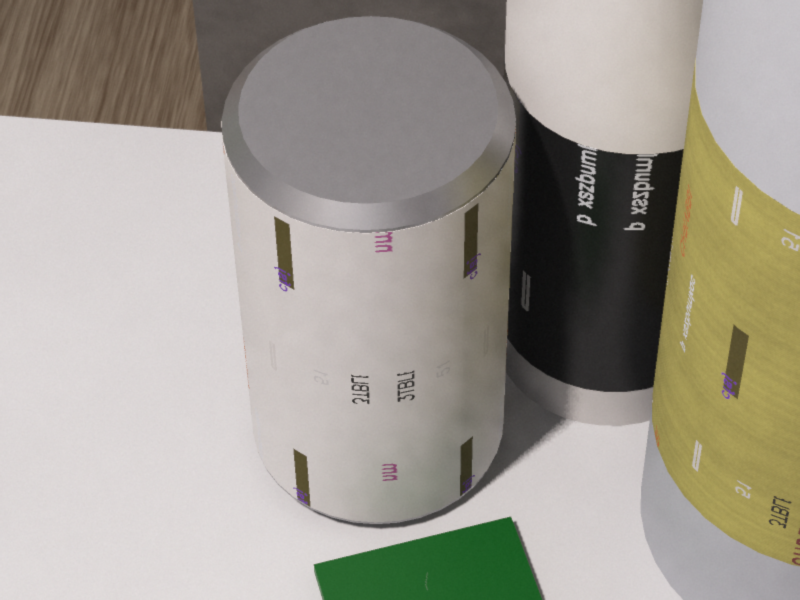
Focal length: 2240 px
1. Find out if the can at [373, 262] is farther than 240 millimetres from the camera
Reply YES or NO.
YES
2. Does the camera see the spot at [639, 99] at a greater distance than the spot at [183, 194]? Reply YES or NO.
NO
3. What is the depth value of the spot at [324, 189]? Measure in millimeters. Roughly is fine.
483 millimetres
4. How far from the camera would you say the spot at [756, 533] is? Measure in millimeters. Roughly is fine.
515 millimetres
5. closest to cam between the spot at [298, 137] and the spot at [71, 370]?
the spot at [298, 137]
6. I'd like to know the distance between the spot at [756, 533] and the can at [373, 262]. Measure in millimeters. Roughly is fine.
111 millimetres
